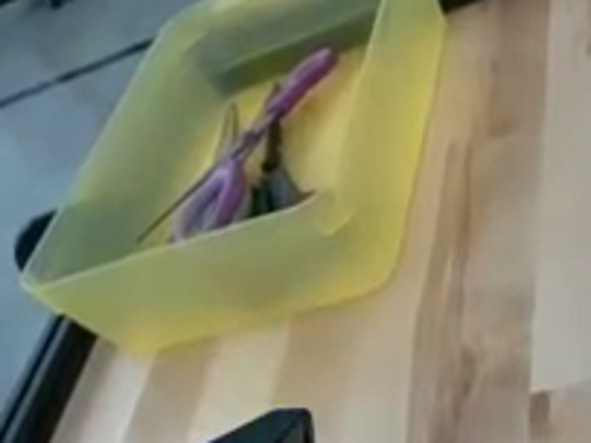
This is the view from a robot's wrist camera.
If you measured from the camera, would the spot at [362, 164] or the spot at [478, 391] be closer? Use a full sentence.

Of the spot at [362, 164] and the spot at [478, 391], the camera is closer to the spot at [478, 391].

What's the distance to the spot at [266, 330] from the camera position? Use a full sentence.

The z-distance from the camera to the spot at [266, 330] is 488 mm.

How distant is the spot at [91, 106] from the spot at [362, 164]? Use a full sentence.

The actual distance between the spot at [362, 164] and the spot at [91, 106] is close to 3152 mm.

